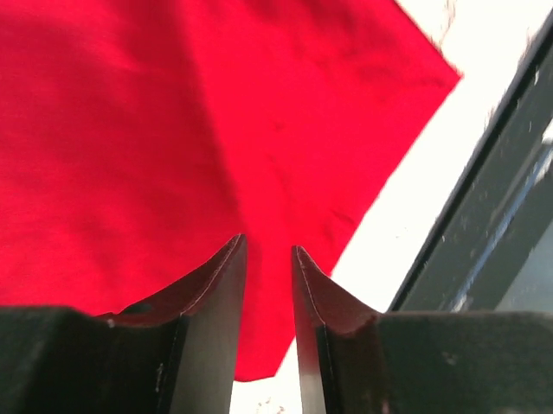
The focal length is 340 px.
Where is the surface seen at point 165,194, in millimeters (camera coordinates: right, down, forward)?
(-56, -7, 173)

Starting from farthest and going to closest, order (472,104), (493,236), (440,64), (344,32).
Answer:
(493,236) → (472,104) → (440,64) → (344,32)

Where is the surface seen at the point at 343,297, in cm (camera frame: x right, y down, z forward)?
(1.7, 2.3, 8.6)

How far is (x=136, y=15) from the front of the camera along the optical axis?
0.14 meters

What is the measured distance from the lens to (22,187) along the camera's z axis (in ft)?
0.49

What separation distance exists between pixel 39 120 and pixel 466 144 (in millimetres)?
261

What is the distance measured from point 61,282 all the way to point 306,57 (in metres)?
0.17

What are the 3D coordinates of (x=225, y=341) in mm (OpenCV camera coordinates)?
(-16, 42, 105)

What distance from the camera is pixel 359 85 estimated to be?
0.624 feet

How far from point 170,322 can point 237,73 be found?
133mm

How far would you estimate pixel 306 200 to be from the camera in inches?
8.06

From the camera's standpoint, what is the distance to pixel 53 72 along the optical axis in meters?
0.14

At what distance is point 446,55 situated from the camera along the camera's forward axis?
212mm

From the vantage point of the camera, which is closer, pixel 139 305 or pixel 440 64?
pixel 139 305

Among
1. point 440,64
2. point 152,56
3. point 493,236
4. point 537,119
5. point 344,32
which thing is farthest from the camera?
point 493,236

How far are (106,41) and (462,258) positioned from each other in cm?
30.0

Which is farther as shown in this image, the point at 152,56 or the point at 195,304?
the point at 152,56

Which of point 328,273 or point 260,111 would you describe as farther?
point 328,273

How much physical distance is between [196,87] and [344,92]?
8.2 cm

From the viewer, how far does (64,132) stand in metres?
0.15

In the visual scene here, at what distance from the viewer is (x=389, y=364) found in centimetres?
3.0

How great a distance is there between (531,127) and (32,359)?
33.7 centimetres

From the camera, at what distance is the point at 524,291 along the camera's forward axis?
0.35m
